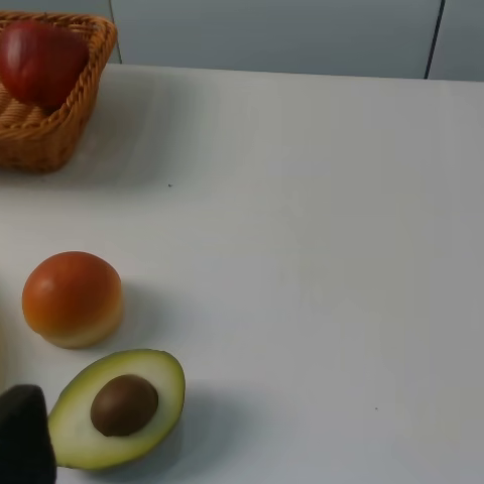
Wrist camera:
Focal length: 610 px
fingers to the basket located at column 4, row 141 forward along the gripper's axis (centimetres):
38.2
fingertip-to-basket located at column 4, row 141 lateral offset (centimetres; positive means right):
-19.6
